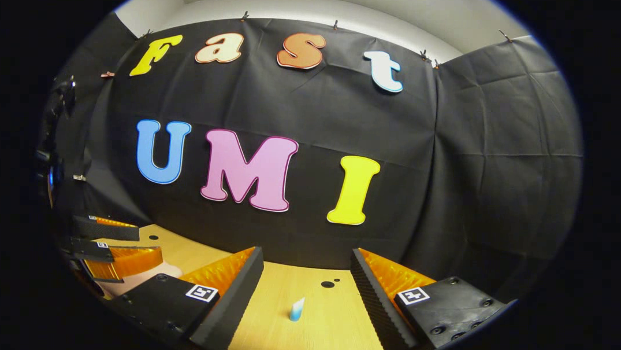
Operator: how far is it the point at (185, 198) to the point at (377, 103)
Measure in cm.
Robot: Best guess: 93.8 cm.
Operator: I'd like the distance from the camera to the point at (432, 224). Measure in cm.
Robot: That's 68.6 cm.
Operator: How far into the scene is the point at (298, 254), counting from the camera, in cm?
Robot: It's roughly 73.8 cm from the lens.
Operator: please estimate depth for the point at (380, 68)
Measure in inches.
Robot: Roughly 26.7 in from the viewpoint.
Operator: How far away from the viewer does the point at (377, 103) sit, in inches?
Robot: Depth: 27.4 in.
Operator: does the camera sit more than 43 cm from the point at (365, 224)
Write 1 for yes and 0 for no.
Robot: 1
